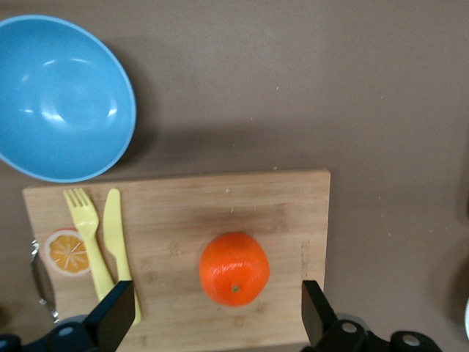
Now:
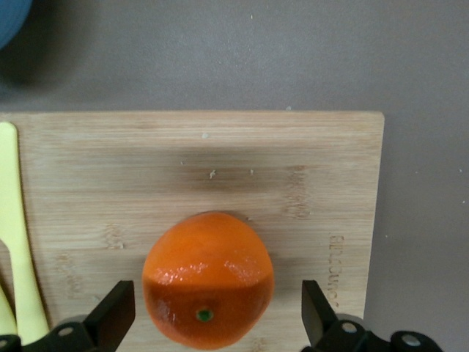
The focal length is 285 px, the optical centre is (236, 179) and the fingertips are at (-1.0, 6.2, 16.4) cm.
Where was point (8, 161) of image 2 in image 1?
[115, 209]
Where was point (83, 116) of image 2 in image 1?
[157, 182]
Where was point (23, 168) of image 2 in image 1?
[123, 212]
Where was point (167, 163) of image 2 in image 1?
[206, 206]
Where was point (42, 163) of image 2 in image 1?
[133, 209]
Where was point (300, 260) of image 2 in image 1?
[284, 256]
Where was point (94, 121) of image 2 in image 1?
[164, 185]
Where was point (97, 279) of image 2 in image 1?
[165, 272]
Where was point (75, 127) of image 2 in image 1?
[153, 189]
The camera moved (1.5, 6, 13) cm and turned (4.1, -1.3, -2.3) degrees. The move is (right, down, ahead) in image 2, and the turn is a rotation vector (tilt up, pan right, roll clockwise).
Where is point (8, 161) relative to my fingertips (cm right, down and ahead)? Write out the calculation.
In image 1: (115, 209)
Lens distortion: small
Corrected for the turn = (115, 209) rotated by (-4.1, 1.3, 2.3) degrees = (120, 225)
Disparity in x = 120 - 8 = 112 px
Pixels from centre = 120 - 236 = -116 px
Depth = (focal length × move right - pixels from centre × move ahead) / disparity = (285 × 1.5 - (-116) × 13) / 112 = (427.5 - (-1508)) / 112 = 1935.5 / 112 = 17.3 cm
Right of the camera ≈ -14.0 cm
Down from the camera ≈ -1.1 cm
From the fingertips = (right, down, depth) - fingertips = (-14.0, -1.1, 17.3) - (-1.0, 6.2, 16.4) = (-13.0, -7.3, 0.9) cm
Between the fingers? no
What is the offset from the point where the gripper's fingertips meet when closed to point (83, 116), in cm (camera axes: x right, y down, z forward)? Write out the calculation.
In image 1: (157, 182)
Lens distortion: small
Corrected for the turn = (157, 182) rotated by (-4.1, 1.3, 2.3) degrees = (163, 199)
Disparity in y = 199 - 116 = 83 px
Pixels from centre = 199 - 179 = 20 px
Depth = (focal length × move down - pixels from centre × move ahead) / disparity = (285 × 6 - 20 × 13) / 83 = (1710 - 260) / 83 = 1450 / 83 = 17.5 cm
Right of the camera = (x - centre x) × depth / focal length = (83 - 236) × 17.5 / 285 = -9.4 cm
Down from the camera = (y - centre y) × depth / focal length = (116 - 179) × 17.5 / 285 = -3.9 cm
From the fingertips = (right, down, depth) - fingertips = (-9.4, -3.9, 17.5) - (-1.0, 6.2, 16.4) = (-8.4, -10.1, 1.1) cm
Between the fingers? no
